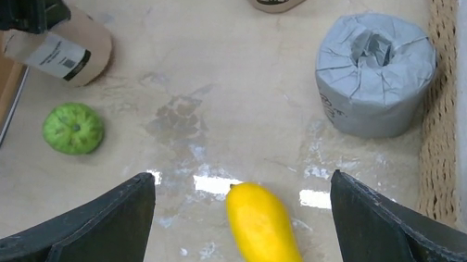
**Someone faces the lens and wants the grey-wrapped roll. Starting from the yellow fruit near (258,218), which way should they reach, their left or right?**
Left

**If a tool must reach the grey-wrapped roll from the side facing the yellow fruit near (258,218), is that left or right, from the camera's view?**
Left

**Scanning upward from the bottom edge of the image, which of the yellow fruit near (258,218) or the grey-wrapped roll do you hit first?**
The yellow fruit

